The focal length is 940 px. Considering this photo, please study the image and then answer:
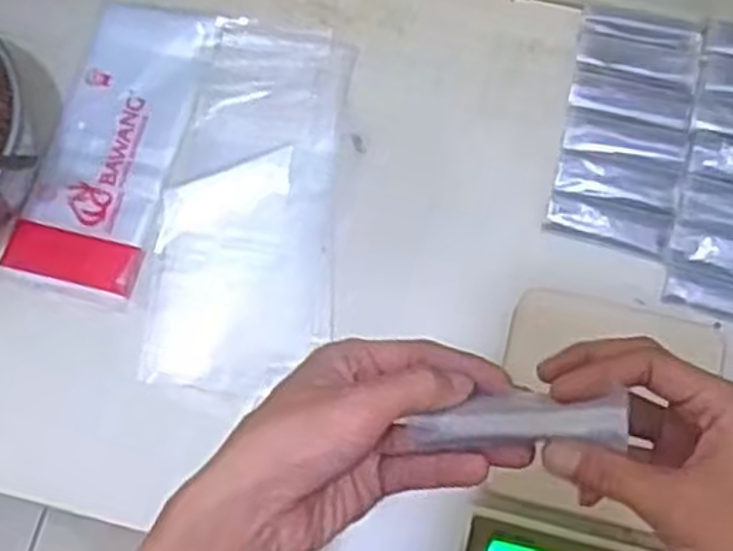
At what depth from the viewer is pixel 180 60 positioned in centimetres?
79.1

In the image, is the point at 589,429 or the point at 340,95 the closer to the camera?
the point at 589,429

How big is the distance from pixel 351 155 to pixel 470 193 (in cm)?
10.4

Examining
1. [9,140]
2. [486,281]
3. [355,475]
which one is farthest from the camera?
[486,281]

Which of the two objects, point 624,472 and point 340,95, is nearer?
point 624,472

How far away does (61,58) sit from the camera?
86.2 cm

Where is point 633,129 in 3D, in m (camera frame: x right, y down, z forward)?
(0.219, -0.119, 0.750)

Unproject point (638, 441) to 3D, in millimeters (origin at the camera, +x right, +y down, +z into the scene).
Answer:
(132, 81, 452)

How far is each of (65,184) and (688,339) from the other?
0.50 meters

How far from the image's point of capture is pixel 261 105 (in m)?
0.77

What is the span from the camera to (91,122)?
787mm

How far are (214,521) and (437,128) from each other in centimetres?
45.6

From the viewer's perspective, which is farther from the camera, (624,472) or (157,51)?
(157,51)

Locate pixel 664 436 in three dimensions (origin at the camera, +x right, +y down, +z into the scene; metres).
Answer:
(0.141, 0.076, 0.440)

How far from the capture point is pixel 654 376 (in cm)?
41.7

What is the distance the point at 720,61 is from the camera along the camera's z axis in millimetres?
740

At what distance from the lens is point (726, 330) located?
0.70 metres

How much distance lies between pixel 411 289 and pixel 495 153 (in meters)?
0.14

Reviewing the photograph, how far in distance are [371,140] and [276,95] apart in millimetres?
87

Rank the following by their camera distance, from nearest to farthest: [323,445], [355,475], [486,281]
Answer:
[323,445] < [355,475] < [486,281]

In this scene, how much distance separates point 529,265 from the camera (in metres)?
0.78

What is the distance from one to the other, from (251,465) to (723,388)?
0.21 m

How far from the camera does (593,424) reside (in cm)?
41.4
